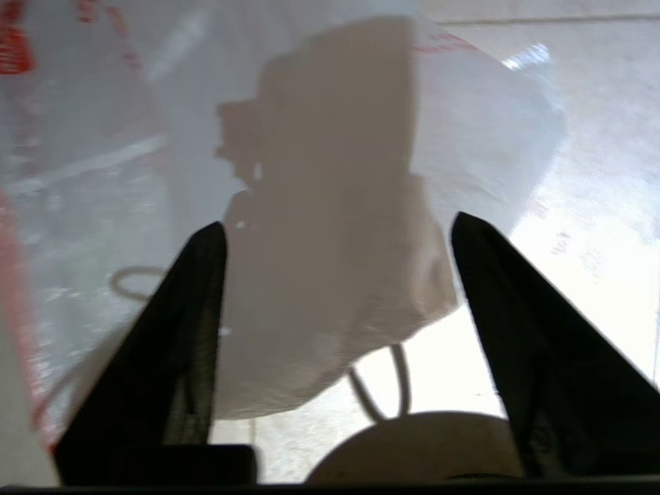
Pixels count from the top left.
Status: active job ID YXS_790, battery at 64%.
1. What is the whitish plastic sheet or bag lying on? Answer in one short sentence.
It is lying on a light-coloured tiled floor.
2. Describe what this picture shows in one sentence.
A whitish plastic bag or sheet with red markings lies on a pale tiled floor, with a dark shadow across it and two black gripper fingers reaching in from the bottom.
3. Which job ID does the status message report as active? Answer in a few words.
YXS_790
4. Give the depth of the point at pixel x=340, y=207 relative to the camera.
0.367 m
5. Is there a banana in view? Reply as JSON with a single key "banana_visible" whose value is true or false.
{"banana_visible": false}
